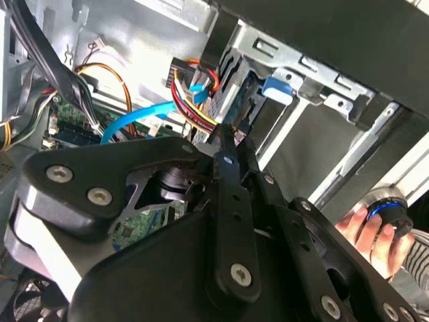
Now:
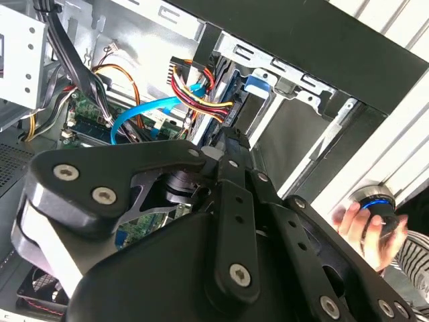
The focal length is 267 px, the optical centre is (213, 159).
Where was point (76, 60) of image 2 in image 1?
[53, 59]
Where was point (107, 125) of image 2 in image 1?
[94, 132]
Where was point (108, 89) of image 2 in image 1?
[94, 91]
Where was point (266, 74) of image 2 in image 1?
[290, 75]
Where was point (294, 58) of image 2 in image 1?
[329, 55]
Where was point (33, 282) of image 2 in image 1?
[15, 311]
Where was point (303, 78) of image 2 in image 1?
[337, 80]
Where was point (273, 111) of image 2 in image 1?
[295, 119]
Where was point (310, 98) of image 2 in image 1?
[340, 104]
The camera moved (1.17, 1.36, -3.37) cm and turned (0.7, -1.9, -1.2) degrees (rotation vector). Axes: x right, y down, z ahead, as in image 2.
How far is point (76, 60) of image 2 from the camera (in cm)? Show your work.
Match in image 1: (53, 59)
Lens distortion: small
With the camera's turn undone = (53, 59) rotated by (-0.7, 1.9, 1.2) degrees = (68, 61)
Disparity in x = 68 − 76 = -8 px, too small to triangulate
Estimated depth ≈ 20.3 cm
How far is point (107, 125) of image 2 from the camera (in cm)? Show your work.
Match in image 1: (94, 132)
Lens distortion: small
With the camera's turn undone = (94, 132) rotated by (-0.7, 1.9, 1.2) degrees = (105, 133)
Disparity in y = 133 − 125 = 8 px, too small to triangulate
Estimated depth ≈ 33.9 cm
